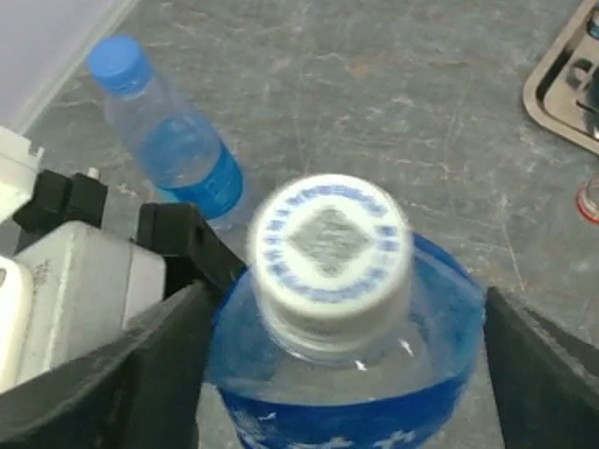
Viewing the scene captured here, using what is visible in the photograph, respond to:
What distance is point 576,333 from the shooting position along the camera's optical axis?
1.592 feet

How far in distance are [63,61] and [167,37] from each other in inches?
5.06

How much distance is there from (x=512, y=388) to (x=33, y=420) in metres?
0.082

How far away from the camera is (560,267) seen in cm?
50.7

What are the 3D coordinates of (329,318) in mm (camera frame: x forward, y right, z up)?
(113, 6, -16)

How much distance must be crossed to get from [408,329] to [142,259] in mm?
63

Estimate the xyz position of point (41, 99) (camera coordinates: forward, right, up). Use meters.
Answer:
(0.683, -0.264, 0.129)

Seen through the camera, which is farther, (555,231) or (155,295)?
(555,231)

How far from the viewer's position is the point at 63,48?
0.732 metres

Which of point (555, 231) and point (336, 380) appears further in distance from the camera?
point (555, 231)

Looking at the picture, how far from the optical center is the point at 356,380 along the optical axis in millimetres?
141

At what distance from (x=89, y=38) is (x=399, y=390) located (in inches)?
25.88

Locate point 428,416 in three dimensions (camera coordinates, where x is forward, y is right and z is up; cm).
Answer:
(15.2, 3.1, -4.6)

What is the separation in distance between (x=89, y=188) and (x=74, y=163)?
50.8 centimetres

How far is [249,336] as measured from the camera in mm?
146

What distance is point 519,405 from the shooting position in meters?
0.113

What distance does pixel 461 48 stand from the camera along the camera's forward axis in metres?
0.605

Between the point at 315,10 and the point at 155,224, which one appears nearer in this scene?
the point at 155,224

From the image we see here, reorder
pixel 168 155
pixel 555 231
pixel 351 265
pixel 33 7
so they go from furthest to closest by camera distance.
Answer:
1. pixel 33 7
2. pixel 555 231
3. pixel 168 155
4. pixel 351 265

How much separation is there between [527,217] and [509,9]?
0.735 ft

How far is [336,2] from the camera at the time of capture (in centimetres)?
65.4

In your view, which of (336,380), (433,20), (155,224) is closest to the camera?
(336,380)

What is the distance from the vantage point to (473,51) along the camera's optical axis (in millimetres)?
601
